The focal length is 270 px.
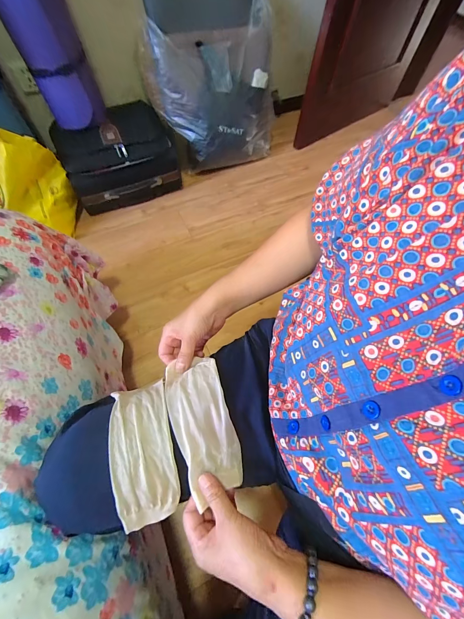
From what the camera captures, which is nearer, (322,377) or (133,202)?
(322,377)

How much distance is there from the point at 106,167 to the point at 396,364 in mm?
1185

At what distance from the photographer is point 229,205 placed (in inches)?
47.66

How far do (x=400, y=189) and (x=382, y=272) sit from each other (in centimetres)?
6.2

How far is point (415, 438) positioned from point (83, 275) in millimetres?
718

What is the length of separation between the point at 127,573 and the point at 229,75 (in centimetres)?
151.1

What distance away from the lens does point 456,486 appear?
0.527ft

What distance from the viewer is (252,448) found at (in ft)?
1.11

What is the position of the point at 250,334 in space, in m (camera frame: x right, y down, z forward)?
(0.030, 0.040, 0.440)

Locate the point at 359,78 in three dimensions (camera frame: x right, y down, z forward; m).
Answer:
(0.633, -1.143, 1.338)

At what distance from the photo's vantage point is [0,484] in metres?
0.31

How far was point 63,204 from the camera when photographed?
102.5 centimetres

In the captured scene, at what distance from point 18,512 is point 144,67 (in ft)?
4.49

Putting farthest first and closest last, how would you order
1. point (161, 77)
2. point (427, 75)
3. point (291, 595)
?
point (427, 75) → point (161, 77) → point (291, 595)

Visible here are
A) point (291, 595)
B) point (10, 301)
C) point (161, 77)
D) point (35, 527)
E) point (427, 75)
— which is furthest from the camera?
point (427, 75)

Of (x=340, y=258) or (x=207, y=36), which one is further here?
(x=207, y=36)

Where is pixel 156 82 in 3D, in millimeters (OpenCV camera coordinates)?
(-303, -904, 1077)

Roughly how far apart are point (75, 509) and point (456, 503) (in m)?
0.35

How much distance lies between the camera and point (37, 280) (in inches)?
19.70

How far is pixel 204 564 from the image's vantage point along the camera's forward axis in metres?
0.27

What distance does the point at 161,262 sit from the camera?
105.5cm

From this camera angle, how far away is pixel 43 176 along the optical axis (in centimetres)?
98.1

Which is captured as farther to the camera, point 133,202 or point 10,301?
point 133,202
